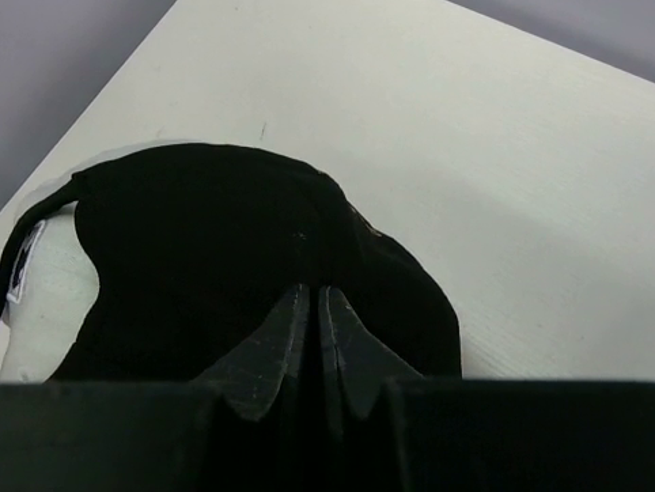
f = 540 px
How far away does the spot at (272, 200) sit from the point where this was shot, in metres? 0.194
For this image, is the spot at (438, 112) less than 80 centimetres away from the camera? Yes
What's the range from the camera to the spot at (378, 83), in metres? 0.457
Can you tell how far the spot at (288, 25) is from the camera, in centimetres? 50.4
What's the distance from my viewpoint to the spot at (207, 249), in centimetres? 17.9
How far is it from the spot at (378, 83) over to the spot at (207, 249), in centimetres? 32.3
